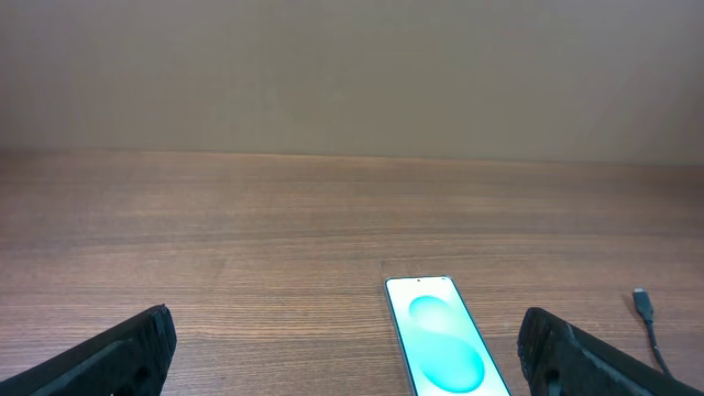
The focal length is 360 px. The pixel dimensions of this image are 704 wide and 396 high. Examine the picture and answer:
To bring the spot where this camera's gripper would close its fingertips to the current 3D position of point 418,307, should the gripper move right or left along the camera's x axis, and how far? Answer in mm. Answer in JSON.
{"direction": "right", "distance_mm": 61}

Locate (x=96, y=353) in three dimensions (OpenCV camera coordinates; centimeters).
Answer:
(-4.9, 2.9, 6.7)

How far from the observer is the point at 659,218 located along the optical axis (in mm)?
504

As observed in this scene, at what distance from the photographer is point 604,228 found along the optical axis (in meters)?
0.471

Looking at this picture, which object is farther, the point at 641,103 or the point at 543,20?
the point at 641,103

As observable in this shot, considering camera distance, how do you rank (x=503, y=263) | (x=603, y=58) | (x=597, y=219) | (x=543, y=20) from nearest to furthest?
1. (x=503, y=263)
2. (x=597, y=219)
3. (x=543, y=20)
4. (x=603, y=58)

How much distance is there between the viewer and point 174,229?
1.354 feet

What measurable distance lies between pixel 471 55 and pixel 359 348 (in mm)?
474

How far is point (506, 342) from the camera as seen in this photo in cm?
30.3

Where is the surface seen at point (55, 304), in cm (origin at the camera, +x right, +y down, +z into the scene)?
(-25.8, 9.1, 30.7)

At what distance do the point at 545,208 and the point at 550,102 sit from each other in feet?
0.702

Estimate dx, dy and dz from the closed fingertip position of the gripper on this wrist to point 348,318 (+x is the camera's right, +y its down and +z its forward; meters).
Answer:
(-0.003, 0.072, 0.221)

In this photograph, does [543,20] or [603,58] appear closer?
[543,20]

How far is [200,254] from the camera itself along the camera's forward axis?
377 mm

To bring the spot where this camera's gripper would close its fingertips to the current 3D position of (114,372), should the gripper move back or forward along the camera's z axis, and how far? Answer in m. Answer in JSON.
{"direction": "back", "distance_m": 0.024}

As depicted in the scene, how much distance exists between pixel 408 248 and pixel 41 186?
0.493 metres

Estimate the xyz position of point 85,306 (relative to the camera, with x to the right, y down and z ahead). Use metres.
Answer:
(-0.232, 0.093, 0.306)

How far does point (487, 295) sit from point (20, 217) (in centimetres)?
53.0

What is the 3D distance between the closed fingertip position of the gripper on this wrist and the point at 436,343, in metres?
0.224

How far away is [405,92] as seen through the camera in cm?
58.0

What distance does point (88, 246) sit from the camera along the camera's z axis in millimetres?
375

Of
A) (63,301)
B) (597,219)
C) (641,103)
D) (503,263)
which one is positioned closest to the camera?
(63,301)

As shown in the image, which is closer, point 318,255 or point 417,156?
point 318,255

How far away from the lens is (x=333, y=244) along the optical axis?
0.407 m

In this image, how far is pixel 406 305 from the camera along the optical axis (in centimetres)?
32.5

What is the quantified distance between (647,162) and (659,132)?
0.197ft

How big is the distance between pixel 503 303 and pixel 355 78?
15.36 inches
